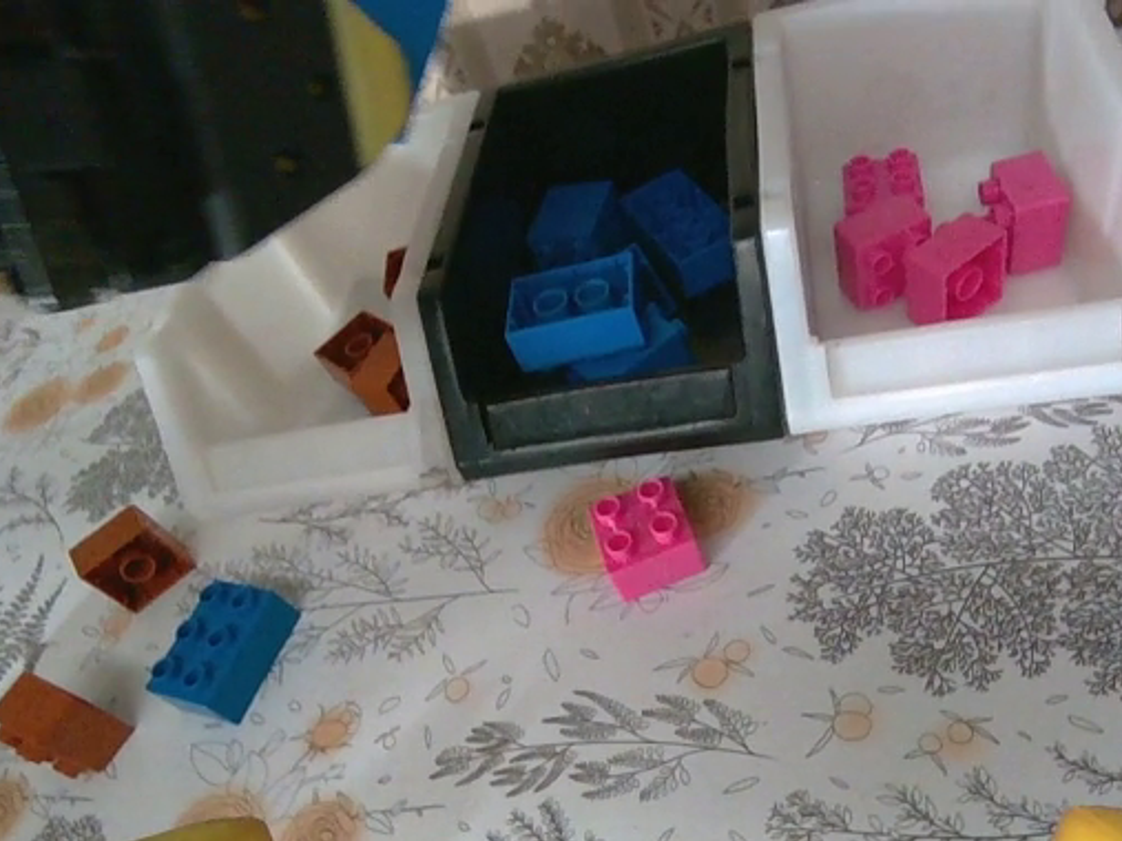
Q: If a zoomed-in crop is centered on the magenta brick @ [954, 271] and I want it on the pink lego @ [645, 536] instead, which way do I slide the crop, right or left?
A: left
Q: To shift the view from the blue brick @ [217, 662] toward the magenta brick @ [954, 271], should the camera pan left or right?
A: right
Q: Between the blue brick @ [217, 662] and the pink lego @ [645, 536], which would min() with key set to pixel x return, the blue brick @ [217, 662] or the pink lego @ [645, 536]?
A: the blue brick
